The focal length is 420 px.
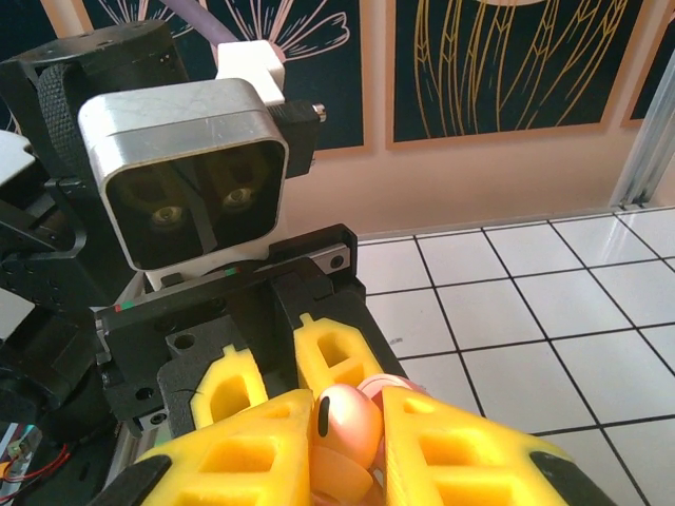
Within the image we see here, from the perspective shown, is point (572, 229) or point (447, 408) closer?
point (447, 408)

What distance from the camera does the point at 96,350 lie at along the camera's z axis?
0.355 metres

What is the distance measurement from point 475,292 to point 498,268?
0.058 m

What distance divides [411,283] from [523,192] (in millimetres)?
283

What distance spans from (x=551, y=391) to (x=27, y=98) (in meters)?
0.455

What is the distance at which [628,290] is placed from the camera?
0.499 metres

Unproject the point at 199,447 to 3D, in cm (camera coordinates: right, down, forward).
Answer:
(-2.2, 3.0, 6.6)

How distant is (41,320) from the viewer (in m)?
0.323

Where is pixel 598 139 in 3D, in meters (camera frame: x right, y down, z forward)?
(0.395, -0.178, 0.624)

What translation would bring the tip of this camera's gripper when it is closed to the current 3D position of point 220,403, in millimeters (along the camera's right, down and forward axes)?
(-34, 6, 20)

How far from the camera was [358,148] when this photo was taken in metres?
0.597

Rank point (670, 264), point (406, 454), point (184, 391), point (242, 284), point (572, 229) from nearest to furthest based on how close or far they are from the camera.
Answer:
point (406, 454)
point (184, 391)
point (242, 284)
point (670, 264)
point (572, 229)

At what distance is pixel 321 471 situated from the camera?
8.0cm

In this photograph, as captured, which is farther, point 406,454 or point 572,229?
point 572,229

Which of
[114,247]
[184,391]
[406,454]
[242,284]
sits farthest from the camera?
[114,247]

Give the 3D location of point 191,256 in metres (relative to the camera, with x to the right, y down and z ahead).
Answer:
(-0.040, 0.000, 0.115)

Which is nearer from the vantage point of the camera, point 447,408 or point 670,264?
point 447,408

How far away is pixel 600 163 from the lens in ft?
2.137

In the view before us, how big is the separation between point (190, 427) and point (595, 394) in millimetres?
423

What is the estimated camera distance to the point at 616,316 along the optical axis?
470 millimetres

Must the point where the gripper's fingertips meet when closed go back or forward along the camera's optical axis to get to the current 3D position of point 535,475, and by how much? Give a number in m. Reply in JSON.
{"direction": "back", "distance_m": 0.037}

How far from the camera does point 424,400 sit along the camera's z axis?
0.081m

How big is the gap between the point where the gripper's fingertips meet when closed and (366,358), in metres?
0.032

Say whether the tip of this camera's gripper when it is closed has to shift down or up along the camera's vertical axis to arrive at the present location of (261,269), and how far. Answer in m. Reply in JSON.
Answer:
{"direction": "up", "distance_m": 0.030}

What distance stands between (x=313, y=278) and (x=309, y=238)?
0.92 inches

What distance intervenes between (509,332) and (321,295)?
389 millimetres

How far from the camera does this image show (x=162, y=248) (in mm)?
106
